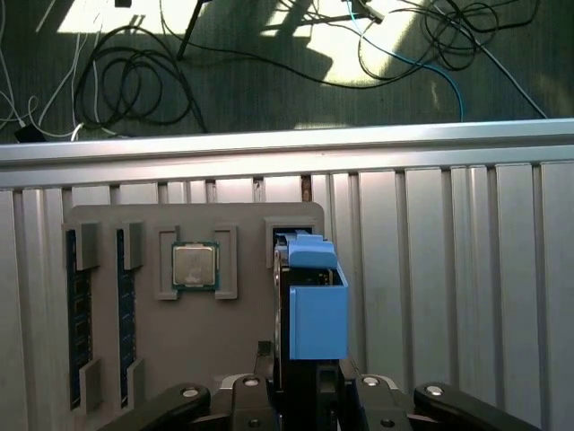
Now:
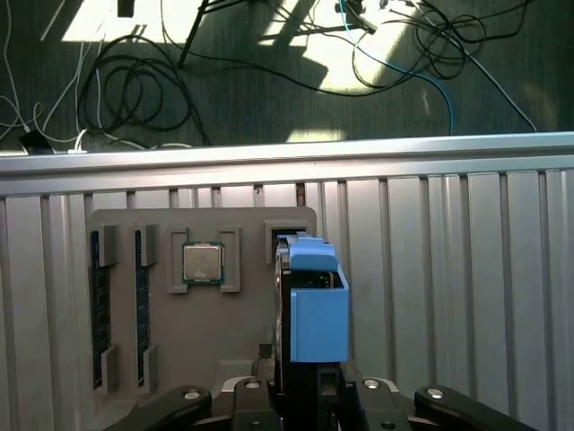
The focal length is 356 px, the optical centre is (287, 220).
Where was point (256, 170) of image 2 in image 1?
[255, 160]
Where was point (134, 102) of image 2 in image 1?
[132, 95]
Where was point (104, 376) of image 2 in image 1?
[83, 395]
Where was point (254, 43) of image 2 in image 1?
[256, 34]
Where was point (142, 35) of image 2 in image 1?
[140, 26]
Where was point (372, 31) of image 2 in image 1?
[379, 21]
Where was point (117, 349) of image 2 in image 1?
[99, 363]
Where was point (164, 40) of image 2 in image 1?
[163, 31]
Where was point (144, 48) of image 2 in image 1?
[143, 39]
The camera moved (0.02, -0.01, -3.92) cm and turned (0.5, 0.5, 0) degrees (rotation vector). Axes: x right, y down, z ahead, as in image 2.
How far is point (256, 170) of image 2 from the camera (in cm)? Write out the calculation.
Match in image 1: (255, 160)
Lens distortion: small
Corrected for the turn = (255, 160) rotated by (-0.5, -0.5, 0) degrees = (252, 163)
Disparity in y = 163 - 170 = -7 px, too small to triangulate
Depth by eye ~ 33.6 cm
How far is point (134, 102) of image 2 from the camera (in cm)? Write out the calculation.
Match in image 1: (132, 95)
Lens distortion: small
Corrected for the turn = (132, 95) rotated by (-0.5, -0.5, 0) degrees = (129, 98)
Disparity in x = 129 - 134 = -5 px, too small to triangulate
Depth by eye ~ 115.8 cm
